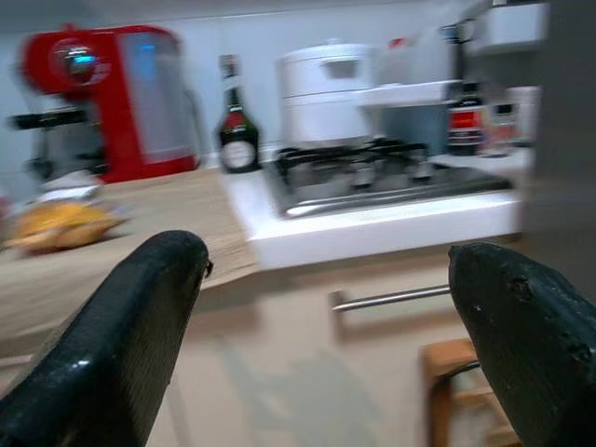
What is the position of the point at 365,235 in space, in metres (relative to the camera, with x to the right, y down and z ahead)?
(0.068, 0.016, 0.374)

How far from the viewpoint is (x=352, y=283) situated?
0.40 metres

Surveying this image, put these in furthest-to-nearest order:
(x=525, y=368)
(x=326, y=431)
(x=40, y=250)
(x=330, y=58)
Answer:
(x=330, y=58), (x=326, y=431), (x=40, y=250), (x=525, y=368)

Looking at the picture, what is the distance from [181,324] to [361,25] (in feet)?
3.02

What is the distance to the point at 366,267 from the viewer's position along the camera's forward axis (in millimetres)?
396

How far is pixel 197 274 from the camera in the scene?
0.10 metres

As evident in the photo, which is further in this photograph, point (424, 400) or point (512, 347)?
point (424, 400)

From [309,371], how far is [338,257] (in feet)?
0.48

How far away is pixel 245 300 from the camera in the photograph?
39.2 cm

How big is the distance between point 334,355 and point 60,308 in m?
0.28

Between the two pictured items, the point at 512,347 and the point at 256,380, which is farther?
the point at 256,380

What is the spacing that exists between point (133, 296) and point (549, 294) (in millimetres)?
73

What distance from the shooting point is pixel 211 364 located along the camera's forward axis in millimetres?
408

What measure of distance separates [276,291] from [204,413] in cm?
17.0

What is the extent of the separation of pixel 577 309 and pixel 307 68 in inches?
26.06

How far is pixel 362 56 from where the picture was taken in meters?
0.64

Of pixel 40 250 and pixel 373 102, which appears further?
pixel 373 102

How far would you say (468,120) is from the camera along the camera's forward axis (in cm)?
68.6

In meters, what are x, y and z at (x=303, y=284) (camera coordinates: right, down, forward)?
(0.006, 0.068, 0.394)

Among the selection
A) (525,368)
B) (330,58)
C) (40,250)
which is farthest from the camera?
(330,58)

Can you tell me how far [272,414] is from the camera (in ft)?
1.43

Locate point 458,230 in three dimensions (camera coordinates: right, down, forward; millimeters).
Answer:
(166, 12, 386)

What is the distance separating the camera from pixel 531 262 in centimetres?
7.6
